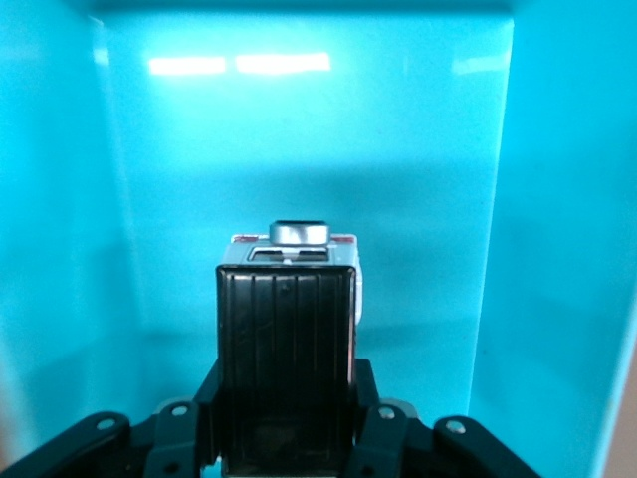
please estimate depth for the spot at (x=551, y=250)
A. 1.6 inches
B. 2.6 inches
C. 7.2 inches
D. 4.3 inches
C.
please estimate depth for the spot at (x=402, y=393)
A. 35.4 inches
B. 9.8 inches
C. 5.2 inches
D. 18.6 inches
B.
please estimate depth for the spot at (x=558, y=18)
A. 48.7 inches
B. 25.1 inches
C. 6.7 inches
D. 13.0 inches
C.
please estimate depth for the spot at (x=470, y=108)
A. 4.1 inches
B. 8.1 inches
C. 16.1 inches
B.
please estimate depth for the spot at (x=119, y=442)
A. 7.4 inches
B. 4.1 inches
B.
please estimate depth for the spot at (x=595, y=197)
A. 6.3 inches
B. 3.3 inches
A.
